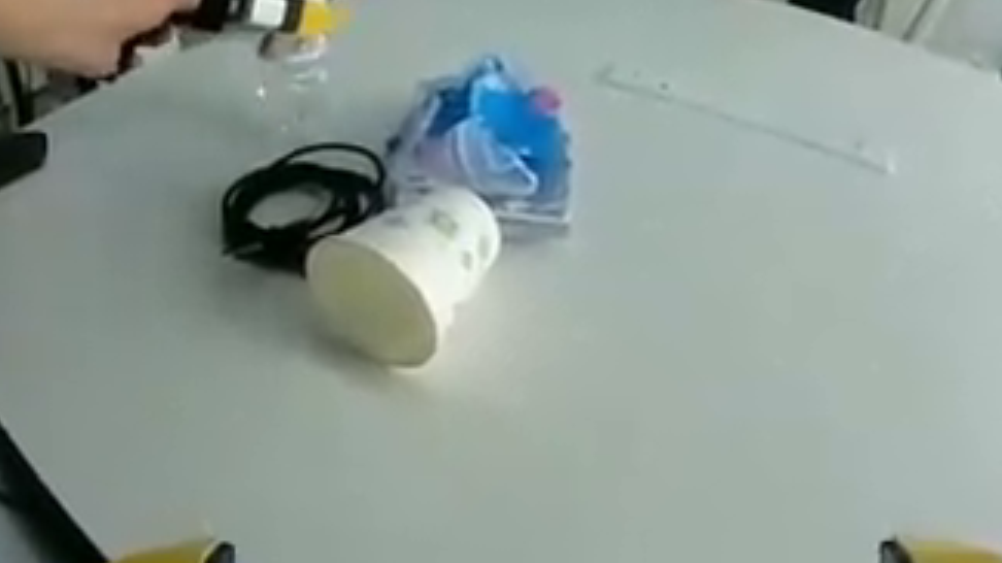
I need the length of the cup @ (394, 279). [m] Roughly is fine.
Looks like 0.10m.

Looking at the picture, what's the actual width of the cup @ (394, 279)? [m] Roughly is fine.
I'd estimate 0.06m.

